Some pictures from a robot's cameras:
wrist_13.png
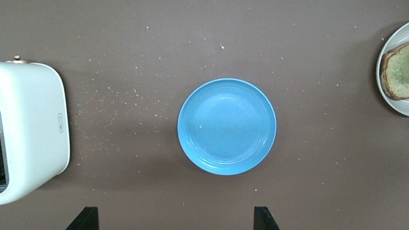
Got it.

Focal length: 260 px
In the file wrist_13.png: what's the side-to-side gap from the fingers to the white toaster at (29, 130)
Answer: 24.8 centimeters to the left
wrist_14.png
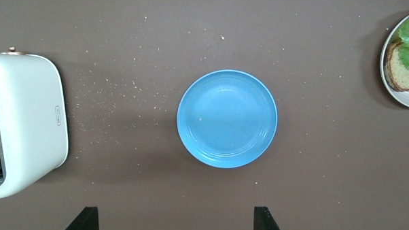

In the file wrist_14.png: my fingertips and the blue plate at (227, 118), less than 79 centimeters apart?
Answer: Yes
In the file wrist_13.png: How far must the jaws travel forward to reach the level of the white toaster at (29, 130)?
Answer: 24.7 centimeters
